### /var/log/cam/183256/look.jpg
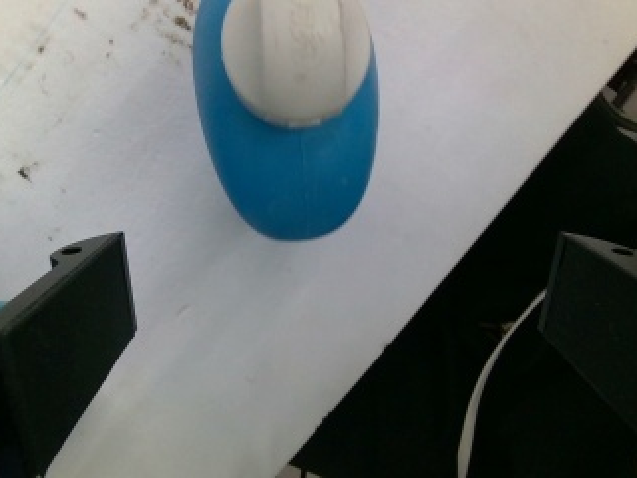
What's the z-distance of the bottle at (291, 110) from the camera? About 0.096 m
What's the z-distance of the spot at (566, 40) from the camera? About 0.296 m
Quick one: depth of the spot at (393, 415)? About 0.418 m
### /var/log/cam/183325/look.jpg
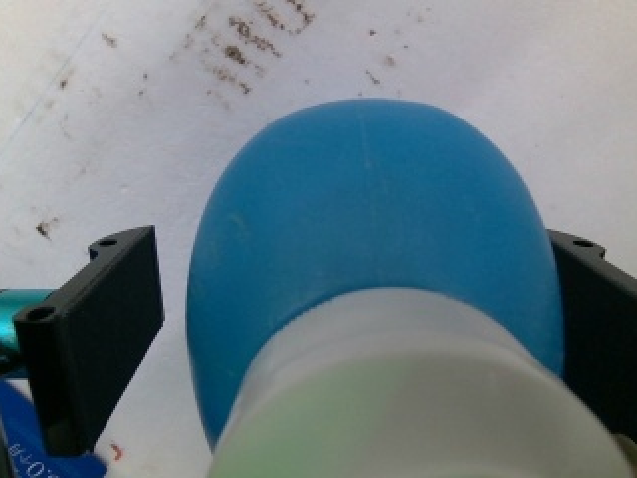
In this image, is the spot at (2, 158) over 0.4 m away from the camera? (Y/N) N
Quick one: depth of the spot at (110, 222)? About 0.221 m
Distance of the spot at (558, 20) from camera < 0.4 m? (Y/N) Y
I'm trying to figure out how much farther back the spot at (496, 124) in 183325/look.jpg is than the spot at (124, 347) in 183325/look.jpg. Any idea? About 0.119 m
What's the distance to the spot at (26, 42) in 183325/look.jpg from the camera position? About 0.202 m
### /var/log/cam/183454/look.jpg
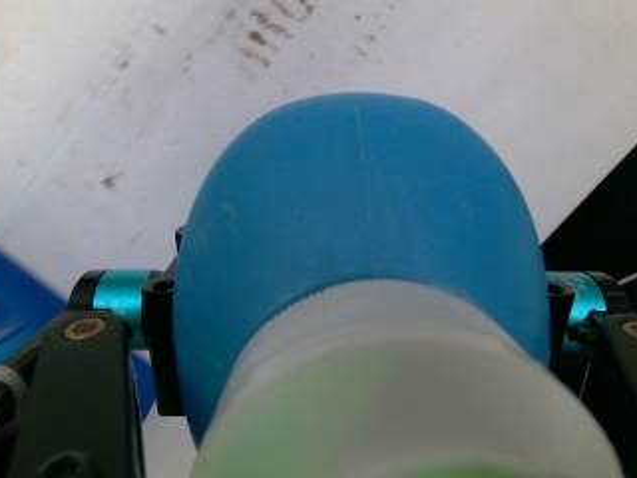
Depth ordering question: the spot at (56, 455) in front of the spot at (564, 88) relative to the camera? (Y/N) Y
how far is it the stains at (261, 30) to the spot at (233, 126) About 0.062 m
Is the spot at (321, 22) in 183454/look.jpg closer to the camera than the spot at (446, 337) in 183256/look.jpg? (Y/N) Y
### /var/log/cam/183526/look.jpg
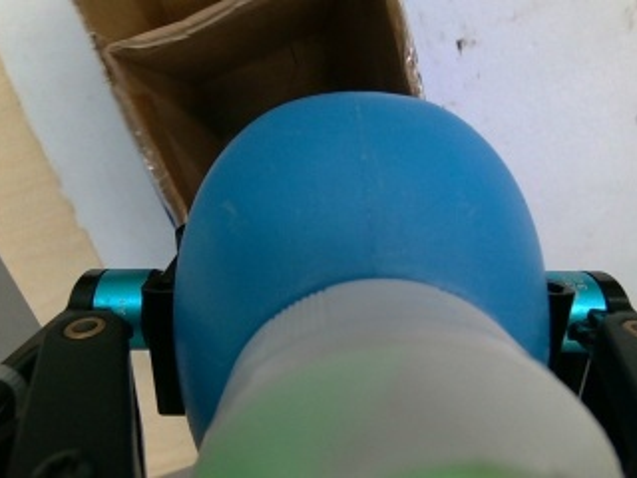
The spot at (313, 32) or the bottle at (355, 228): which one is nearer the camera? The bottle at (355, 228)
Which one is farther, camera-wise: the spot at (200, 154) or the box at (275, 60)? The box at (275, 60)
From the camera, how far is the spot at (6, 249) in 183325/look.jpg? About 0.224 m
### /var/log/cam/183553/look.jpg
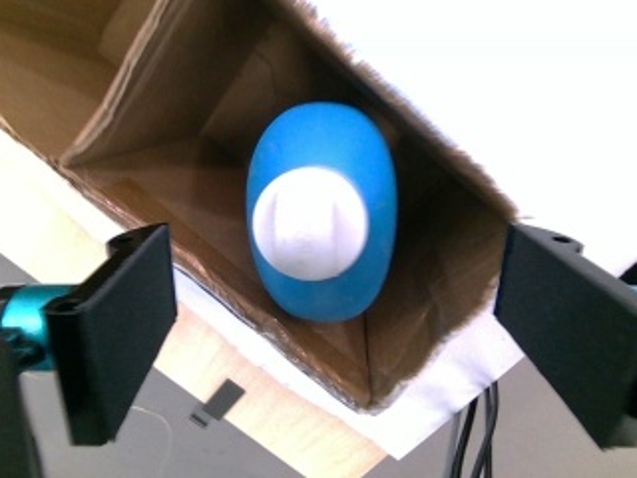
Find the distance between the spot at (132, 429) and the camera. About 1.258 m
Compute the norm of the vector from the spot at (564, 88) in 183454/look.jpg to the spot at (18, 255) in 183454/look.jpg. About 0.385 m
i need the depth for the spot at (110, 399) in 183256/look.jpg About 0.283 m
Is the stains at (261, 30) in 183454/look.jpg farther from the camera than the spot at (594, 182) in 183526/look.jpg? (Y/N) N
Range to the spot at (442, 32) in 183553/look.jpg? About 0.281 m
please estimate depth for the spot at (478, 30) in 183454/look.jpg About 0.279 m
